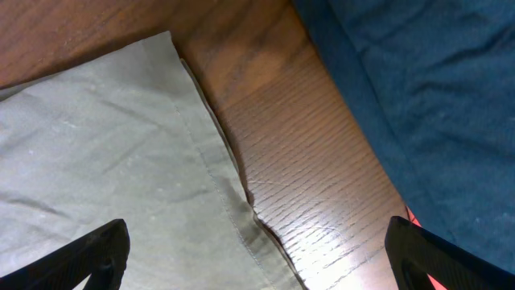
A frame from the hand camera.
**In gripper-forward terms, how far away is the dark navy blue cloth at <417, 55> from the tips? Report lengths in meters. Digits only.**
0.097

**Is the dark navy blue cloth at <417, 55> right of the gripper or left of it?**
right

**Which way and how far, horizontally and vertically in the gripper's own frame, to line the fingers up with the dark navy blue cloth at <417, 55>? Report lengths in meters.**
0.100 to the right, then 0.055 up

